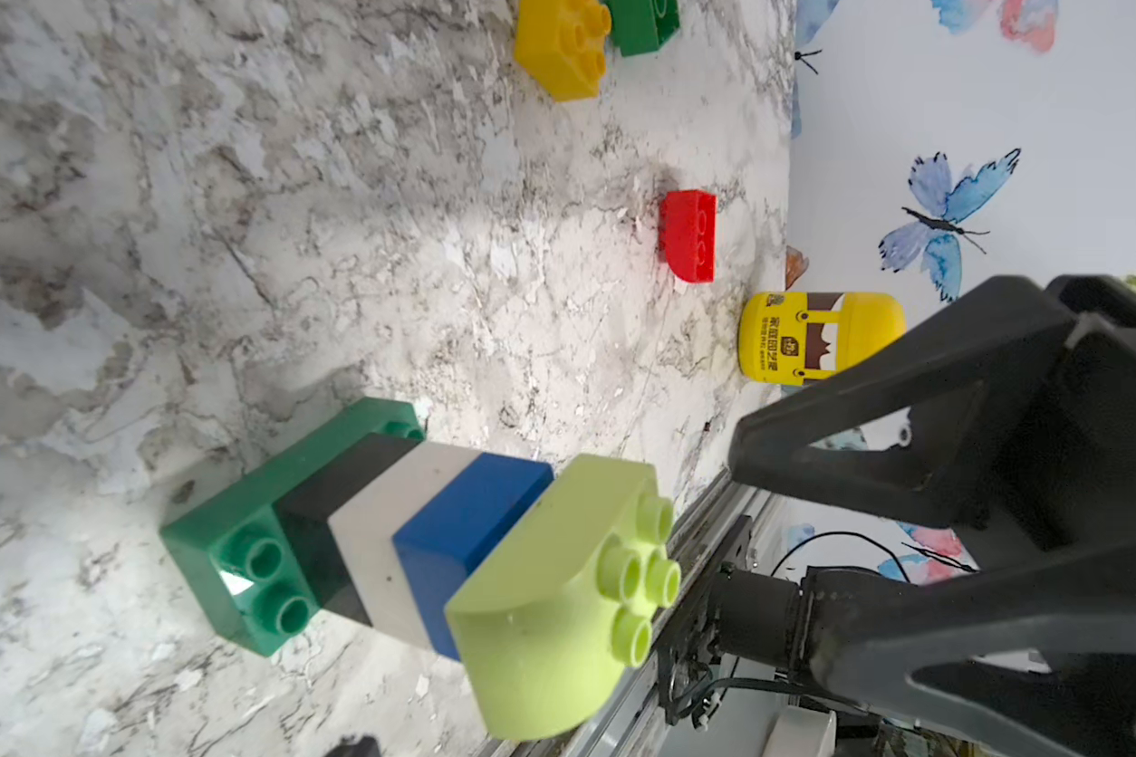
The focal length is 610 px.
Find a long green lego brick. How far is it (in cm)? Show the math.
Position in the image: (557, 604)
Edge pixels: (478, 706), (663, 497)
Size in pixels = √((663 - 478)² + (706 - 497)²) = 279 px
Real size ≈ 4.9 cm
Depth = focal length · real size / size in pixels = 610 · 4.9 / 279 = 10.7 cm
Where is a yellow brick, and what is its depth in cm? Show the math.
Position in the image: (563, 19)
Edge pixels: (517, 25), (607, 34)
Size in pixels = √((607 - 517)² + (34 - 25)²) = 90 px
Real size ≈ 3.5 cm
Depth = focal length · real size / size in pixels = 610 · 3.5 / 90 = 23.7 cm
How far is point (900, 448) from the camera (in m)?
0.158
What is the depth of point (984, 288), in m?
0.136
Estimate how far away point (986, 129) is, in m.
0.572
